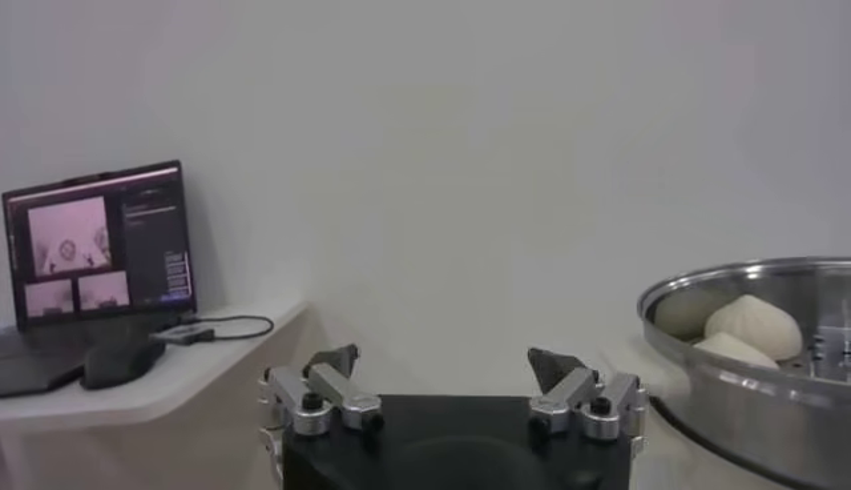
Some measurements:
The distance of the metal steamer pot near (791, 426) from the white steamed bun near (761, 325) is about 195 mm.
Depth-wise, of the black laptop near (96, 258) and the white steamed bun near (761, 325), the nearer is the white steamed bun.
